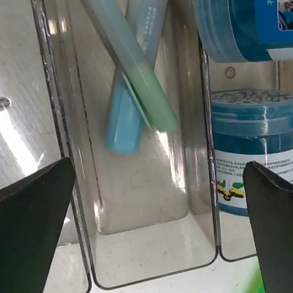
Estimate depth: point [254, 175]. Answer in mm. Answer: 131 mm
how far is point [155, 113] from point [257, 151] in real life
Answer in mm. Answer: 71 mm
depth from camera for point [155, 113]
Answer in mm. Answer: 220 mm
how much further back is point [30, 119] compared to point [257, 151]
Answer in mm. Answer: 38 mm
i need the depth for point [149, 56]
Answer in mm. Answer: 214 mm
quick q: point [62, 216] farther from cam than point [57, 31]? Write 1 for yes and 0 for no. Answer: 0
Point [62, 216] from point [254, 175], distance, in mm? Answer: 82 mm
